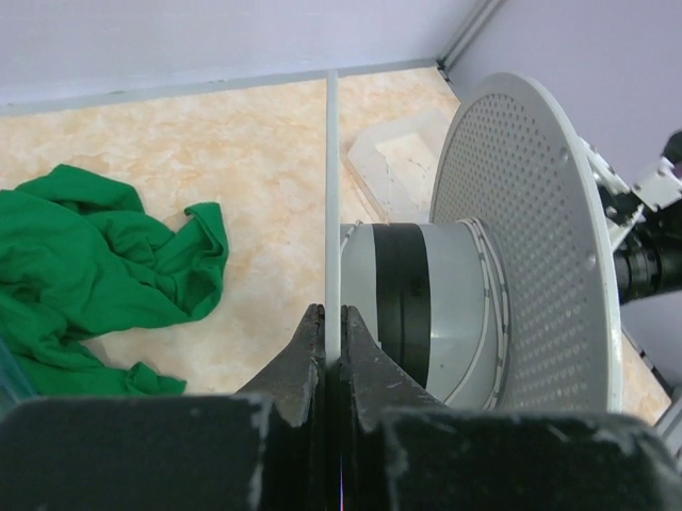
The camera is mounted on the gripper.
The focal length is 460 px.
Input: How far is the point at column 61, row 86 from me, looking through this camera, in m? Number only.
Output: 0.536
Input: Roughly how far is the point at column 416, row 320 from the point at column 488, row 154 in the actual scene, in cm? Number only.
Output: 6.6
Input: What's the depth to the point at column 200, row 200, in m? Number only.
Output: 0.545
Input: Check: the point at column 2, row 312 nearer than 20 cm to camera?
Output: No
